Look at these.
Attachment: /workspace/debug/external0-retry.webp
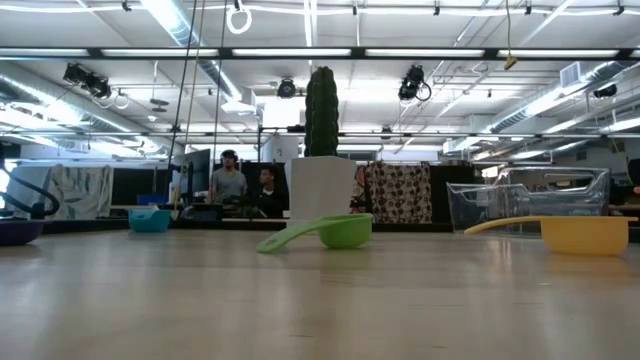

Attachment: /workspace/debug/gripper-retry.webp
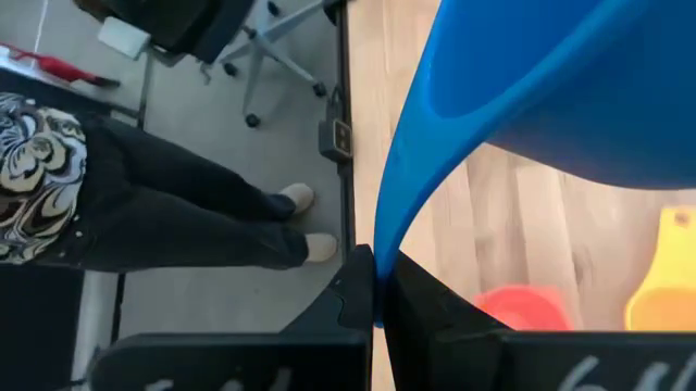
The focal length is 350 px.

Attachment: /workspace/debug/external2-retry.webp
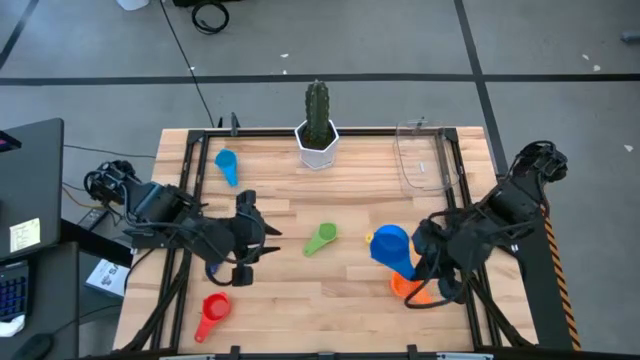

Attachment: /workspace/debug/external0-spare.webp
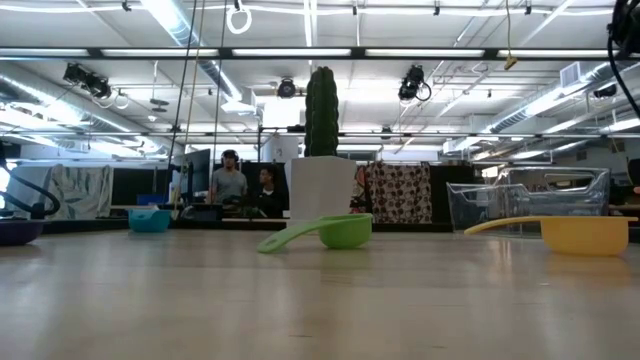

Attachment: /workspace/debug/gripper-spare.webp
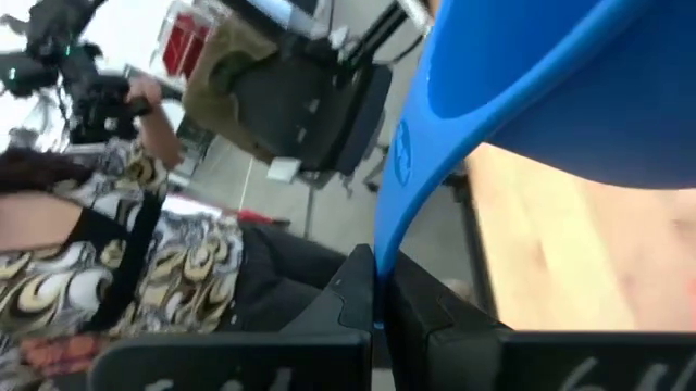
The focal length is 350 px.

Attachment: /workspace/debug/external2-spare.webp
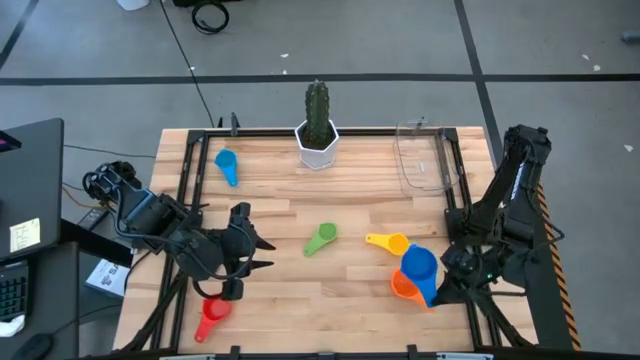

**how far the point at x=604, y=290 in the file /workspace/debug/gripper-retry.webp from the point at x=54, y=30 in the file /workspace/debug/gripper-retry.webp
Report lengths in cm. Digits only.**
404.6

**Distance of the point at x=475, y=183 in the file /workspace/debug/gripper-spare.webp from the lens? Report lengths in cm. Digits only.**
41.5

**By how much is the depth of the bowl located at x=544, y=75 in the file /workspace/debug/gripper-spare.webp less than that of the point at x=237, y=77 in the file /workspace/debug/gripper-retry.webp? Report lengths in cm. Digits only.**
179.6

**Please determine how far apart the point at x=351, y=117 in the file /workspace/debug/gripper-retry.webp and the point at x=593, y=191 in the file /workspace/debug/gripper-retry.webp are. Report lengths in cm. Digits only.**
30.7

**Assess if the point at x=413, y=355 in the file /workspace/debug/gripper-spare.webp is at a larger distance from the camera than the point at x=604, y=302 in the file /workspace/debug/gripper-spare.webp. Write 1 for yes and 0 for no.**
0

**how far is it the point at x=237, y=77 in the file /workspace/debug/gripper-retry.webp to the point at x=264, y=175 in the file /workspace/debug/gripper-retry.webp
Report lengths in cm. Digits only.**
60.0

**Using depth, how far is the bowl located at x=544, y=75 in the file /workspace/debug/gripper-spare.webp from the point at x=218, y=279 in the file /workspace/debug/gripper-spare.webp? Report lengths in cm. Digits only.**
76.4

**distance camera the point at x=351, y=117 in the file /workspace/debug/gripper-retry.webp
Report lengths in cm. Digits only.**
50.8

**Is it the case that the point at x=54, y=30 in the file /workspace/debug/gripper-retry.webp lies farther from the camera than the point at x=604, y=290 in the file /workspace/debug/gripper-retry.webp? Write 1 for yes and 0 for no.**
1

